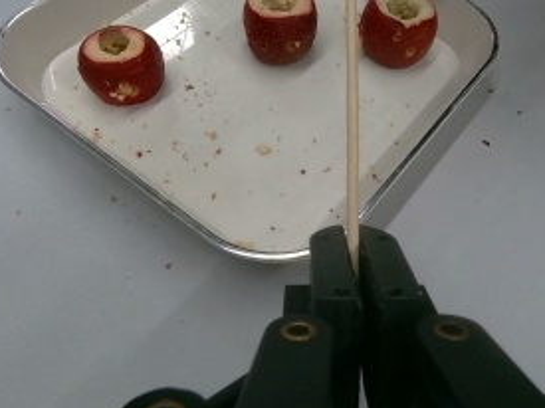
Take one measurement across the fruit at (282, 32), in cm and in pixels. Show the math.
Actual span ≈ 2.7 cm
Edge pixels: (246, 32), (316, 32)
Apparent span = 316 - 246 = 70 px
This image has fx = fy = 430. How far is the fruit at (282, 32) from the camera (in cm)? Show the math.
Depth = focal length * actual span / apparent span = 430 * 2.7 / 70 = 16.6 cm
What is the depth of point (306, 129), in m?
0.161
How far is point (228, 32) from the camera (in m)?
0.184
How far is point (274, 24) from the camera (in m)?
0.159
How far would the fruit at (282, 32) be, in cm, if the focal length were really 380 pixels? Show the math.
Depth = focal length * actual span / apparent span = 380 * 2.7 / 70 = 14.7 cm
